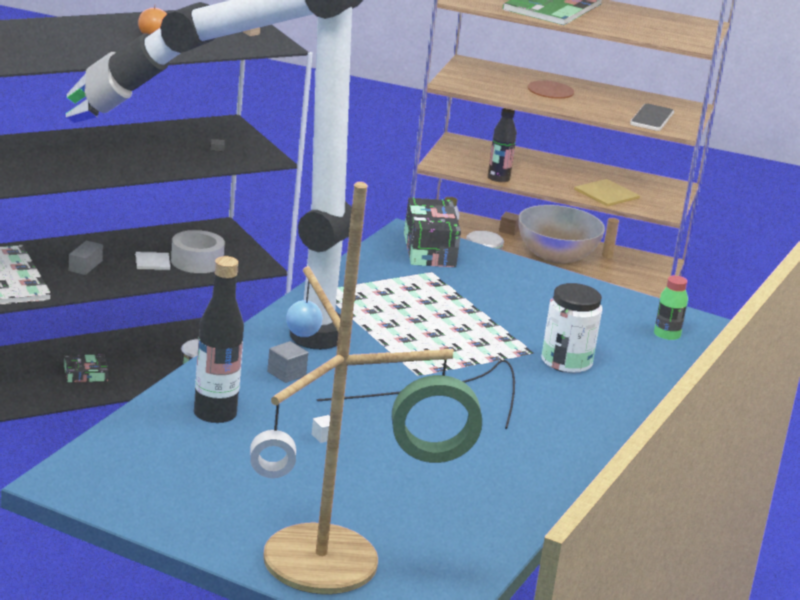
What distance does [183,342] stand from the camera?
4.15m

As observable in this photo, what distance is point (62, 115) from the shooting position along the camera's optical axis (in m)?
5.30

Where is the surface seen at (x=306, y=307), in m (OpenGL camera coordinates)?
(-0.110, -0.009, -2.225)

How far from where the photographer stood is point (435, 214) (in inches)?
123.78

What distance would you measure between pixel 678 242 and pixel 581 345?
1325 mm

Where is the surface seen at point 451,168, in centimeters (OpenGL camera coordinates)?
(11.5, 29.3, -420.3)

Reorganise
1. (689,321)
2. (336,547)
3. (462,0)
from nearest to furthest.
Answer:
(336,547) < (689,321) < (462,0)

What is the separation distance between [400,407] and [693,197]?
215.0 cm

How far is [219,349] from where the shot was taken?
253.1 centimetres

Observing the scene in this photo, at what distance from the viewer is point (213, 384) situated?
2554mm

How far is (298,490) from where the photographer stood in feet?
8.04

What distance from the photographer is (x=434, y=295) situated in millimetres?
3018

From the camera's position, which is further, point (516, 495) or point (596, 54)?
point (596, 54)

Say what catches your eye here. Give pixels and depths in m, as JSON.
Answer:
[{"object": "bottle", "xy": [220, 349], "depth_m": 2.531}, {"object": "jar", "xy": [572, 328], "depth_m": 2.788}]

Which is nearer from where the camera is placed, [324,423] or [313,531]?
[313,531]

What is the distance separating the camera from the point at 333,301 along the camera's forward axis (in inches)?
110.20

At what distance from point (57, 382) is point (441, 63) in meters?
2.21

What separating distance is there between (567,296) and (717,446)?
33.6 cm
